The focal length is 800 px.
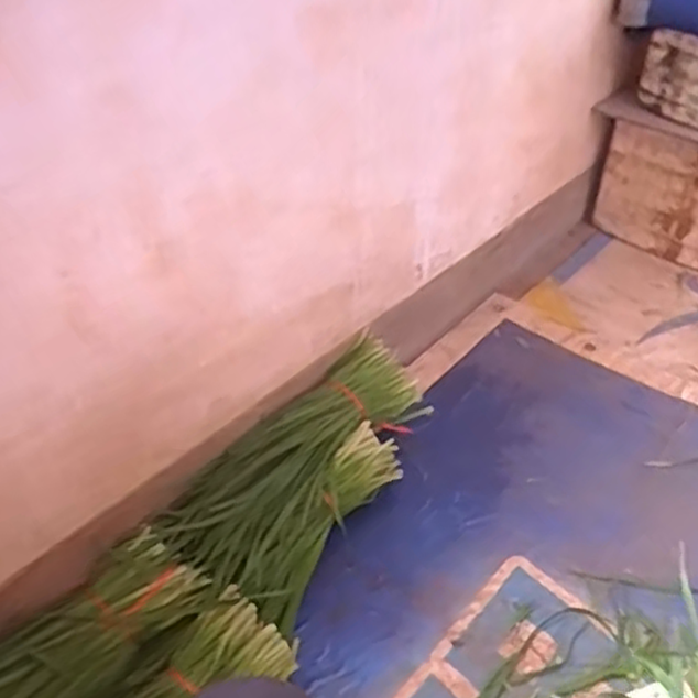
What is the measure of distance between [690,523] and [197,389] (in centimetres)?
74.0

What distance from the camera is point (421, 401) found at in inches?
51.23

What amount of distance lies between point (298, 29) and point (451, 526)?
69.7 cm

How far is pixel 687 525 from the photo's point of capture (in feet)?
3.79

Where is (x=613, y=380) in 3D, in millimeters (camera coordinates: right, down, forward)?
(482, 57, 1435)

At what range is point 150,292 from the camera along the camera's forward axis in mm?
890

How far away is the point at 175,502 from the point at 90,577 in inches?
5.74

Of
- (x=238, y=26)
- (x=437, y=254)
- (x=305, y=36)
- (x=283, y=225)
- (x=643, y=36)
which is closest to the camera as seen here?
(x=238, y=26)

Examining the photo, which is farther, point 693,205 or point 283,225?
point 693,205

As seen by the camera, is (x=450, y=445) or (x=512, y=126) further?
(x=512, y=126)

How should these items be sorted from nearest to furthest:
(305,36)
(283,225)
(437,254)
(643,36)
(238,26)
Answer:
(238,26) < (305,36) < (283,225) < (437,254) < (643,36)

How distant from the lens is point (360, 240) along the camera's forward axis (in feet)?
3.91

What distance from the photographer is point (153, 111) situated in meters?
0.73

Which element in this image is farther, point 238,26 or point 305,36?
point 305,36

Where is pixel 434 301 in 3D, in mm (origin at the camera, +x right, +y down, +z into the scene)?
(156, -86, 1461)

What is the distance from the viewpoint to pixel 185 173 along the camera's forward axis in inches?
33.15

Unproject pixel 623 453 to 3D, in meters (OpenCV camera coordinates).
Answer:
(0.449, 0.170, 1.283)

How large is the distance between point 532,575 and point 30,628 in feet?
2.06

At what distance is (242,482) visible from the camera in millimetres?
1078

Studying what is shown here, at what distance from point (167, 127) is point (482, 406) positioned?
0.76 meters

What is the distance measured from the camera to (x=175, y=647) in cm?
93.3

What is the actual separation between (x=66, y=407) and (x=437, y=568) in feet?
1.76

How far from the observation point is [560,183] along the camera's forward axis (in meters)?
1.70
